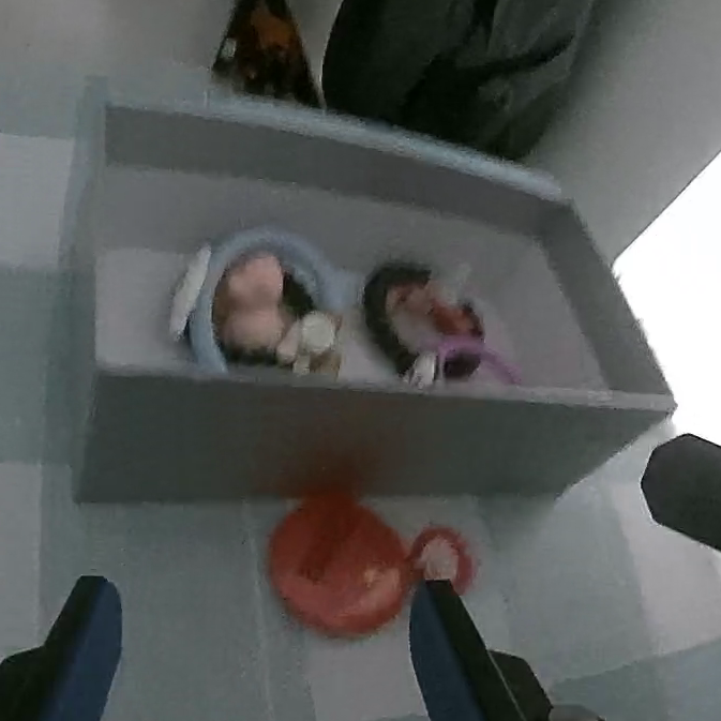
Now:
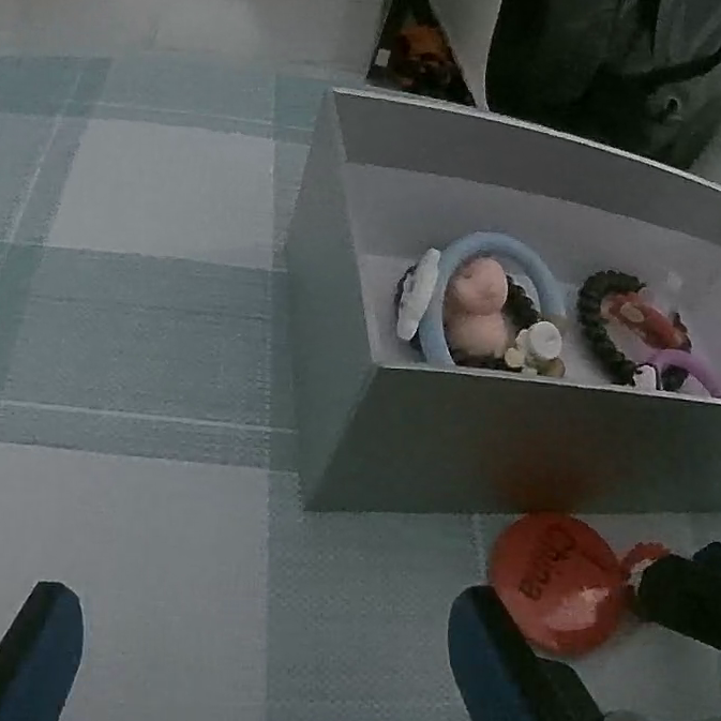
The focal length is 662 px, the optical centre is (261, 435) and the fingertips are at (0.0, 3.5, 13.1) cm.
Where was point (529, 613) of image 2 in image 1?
[312, 595]
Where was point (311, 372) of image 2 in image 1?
[80, 370]
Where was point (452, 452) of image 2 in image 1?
[217, 446]
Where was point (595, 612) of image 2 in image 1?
[378, 592]
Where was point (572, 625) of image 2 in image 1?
[355, 605]
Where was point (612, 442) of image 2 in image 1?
[386, 432]
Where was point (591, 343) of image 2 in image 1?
[375, 333]
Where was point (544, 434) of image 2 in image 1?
[312, 426]
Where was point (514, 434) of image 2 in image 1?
[280, 427]
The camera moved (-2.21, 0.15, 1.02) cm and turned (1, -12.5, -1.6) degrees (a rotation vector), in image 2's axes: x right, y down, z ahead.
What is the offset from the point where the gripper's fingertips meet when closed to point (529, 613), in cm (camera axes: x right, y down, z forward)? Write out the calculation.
Same point in image 1: (312, 595)
Lens distortion: too large to triangulate
Depth ≈ 15.7 cm
Right of the camera ≈ 6.9 cm
Down from the camera ≈ 4.6 cm
From the fingertips = (right, down, depth) - fingertips = (6.9, 4.6, 15.7) - (0.0, 3.5, 13.1) = (6.9, 1.1, 2.6) cm
Would closing now pinch that exact spot? no
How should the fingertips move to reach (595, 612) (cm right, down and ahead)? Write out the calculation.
Same point in image 1: (378, 592)
Lens distortion: too large to triangulate
Depth ≈ 15.8 cm
Right of the camera ≈ 9.0 cm
Down from the camera ≈ 4.8 cm
From the fingertips = (right, down, depth) - fingertips = (9.0, 4.8, 15.8) - (0.0, 3.5, 13.1) = (9.0, 1.3, 2.7) cm
Would closing now pinch that exact spot? no
